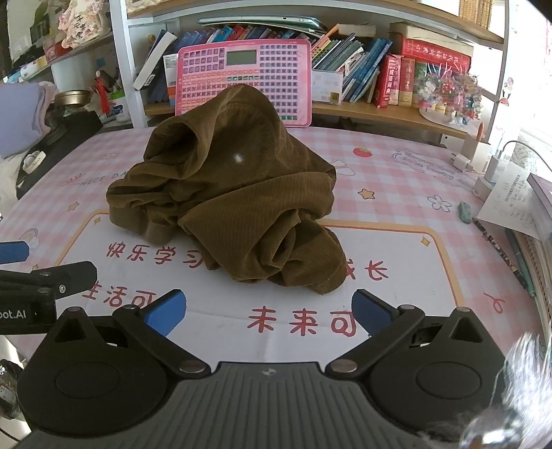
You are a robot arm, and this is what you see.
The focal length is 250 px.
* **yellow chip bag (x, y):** Can't see any yellow chip bag.
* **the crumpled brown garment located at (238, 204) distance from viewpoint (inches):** 8.9
